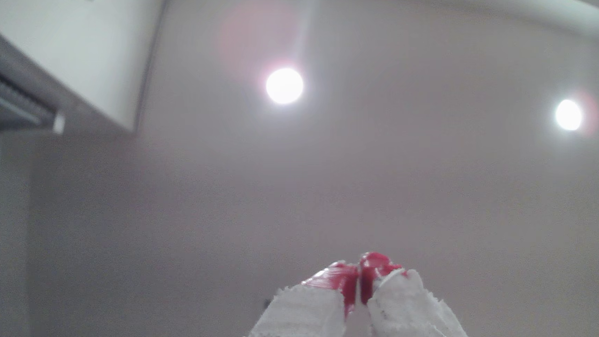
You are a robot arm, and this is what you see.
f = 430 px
Point (361,190) sits 0.92 m from the camera.
Point (508,280) sits 0.88 m from the camera.
Point (590,321) sits 0.84 m from the camera.
